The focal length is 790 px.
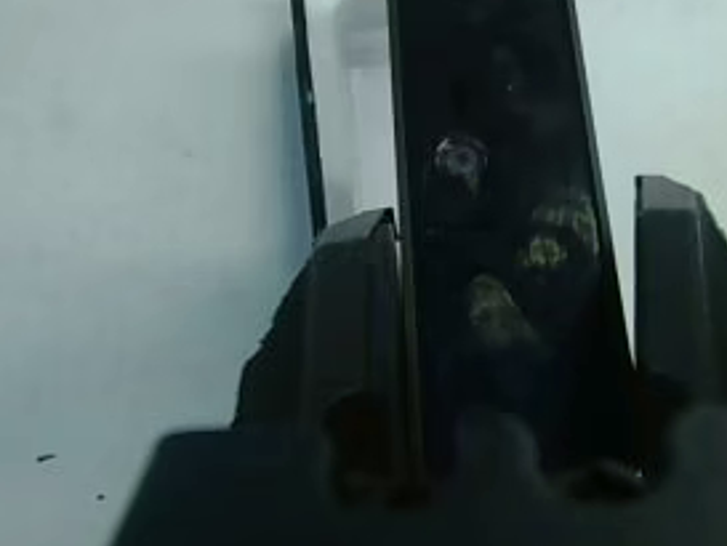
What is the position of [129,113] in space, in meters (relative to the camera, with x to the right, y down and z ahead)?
(-0.054, -0.038, 0.200)

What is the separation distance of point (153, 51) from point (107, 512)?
0.11 meters

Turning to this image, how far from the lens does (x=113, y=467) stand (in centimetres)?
18.3

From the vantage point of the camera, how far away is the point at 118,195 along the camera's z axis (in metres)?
0.20

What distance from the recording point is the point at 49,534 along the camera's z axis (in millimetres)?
181

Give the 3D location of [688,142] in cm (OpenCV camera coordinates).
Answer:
(8.4, -3.4, 19.4)

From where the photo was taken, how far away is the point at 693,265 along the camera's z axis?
86 millimetres

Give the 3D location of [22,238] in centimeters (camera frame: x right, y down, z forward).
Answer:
(-7.5, -0.8, 19.5)

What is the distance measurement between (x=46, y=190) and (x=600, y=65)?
137 mm

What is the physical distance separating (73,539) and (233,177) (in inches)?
3.33

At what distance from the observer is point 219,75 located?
0.20m

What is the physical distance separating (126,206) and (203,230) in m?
0.02

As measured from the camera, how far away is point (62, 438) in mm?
185

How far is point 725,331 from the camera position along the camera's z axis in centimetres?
7.9

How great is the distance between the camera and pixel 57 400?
7.35 inches

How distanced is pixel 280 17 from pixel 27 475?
119mm

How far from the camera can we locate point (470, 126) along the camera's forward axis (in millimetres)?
111
